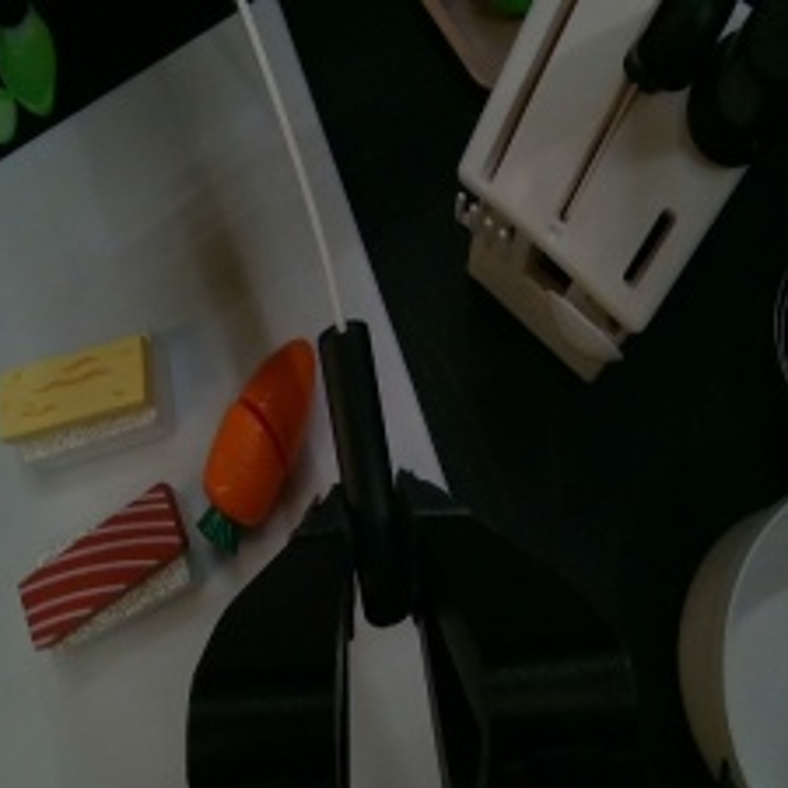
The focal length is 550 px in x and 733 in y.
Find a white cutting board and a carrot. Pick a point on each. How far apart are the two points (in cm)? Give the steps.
White cutting board: at (169, 208), depth ≈ 31.6 cm
Carrot: at (257, 446), depth ≈ 25.5 cm
Difference across the image ≈ 12.0 cm
Depth difference = 31.6 - 25.5 = 6.1 cm
Distance = √(difference across the image² + depth difference²) = √(12.0² + 6.1²) = 13.5 cm
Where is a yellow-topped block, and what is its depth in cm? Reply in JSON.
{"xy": [113, 379], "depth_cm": 27.0}
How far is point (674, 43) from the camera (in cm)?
11.3
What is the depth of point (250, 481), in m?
0.255
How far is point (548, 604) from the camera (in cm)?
8.4
